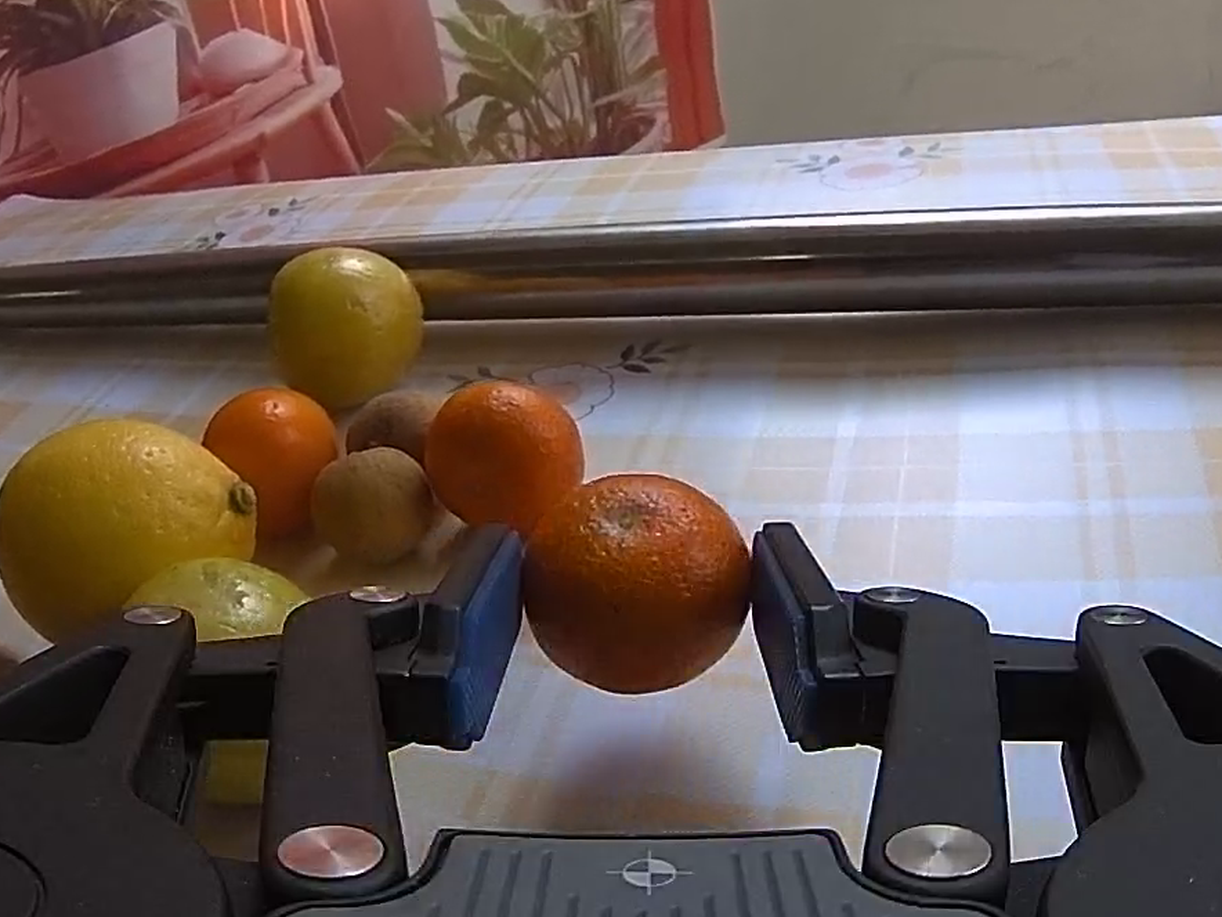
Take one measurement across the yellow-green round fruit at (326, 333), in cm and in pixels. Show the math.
True size ≈ 4.5 cm
Endpoints: (275, 363), (412, 283)
Size in the image = √((412 - 275)² + (363 - 283)²) = 159 px
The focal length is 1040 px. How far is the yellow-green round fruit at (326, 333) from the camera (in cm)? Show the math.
Depth = focal length × true size / size in the image = 1040 × 4.5 / 159 = 29.4 cm
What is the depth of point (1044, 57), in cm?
127.0
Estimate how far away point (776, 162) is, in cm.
41.2
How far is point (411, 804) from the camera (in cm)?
16.9
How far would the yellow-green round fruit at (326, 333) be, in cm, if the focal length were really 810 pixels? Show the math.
Depth = focal length × true size / size in the image = 810 × 4.5 / 159 = 22.9 cm
